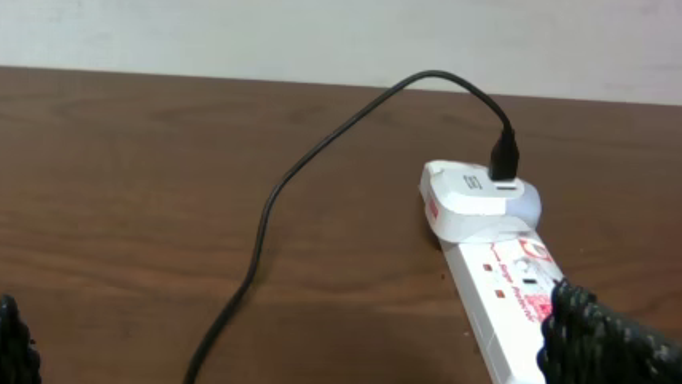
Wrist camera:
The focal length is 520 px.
Query: From where the camera stands, is the spot at column 416, row 105 or the spot at column 227, row 198 closer?
Options: the spot at column 227, row 198 | the spot at column 416, row 105
Result: the spot at column 227, row 198
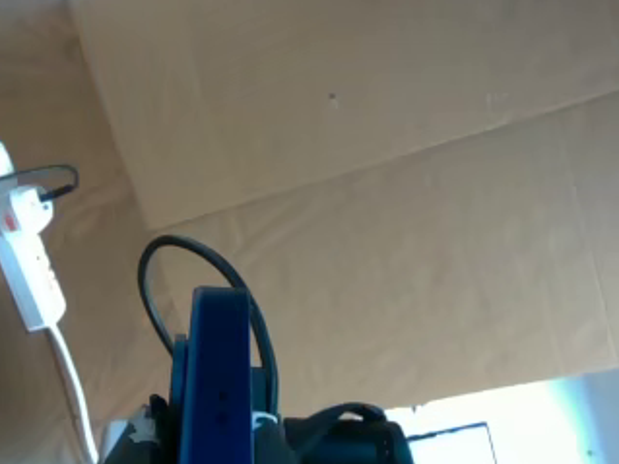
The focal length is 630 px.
Query: From where the camera stands, is the spot at column 358, row 263 or the spot at column 0, row 418 closer?
Options: the spot at column 0, row 418 | the spot at column 358, row 263
Result: the spot at column 0, row 418
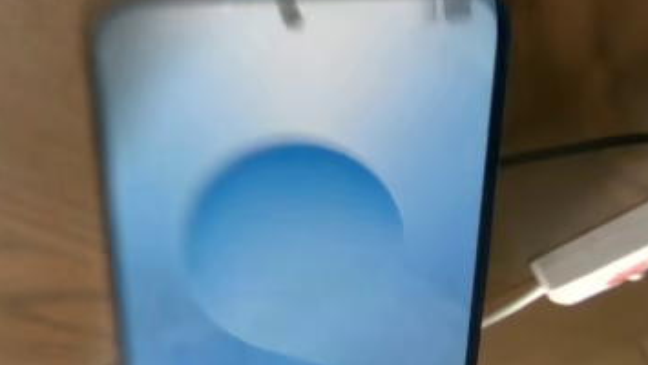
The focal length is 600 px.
Query: From where the camera stands, is the spot at column 479, row 88 or the spot at column 606, row 271 closer?
Options: the spot at column 606, row 271 | the spot at column 479, row 88
Result: the spot at column 479, row 88
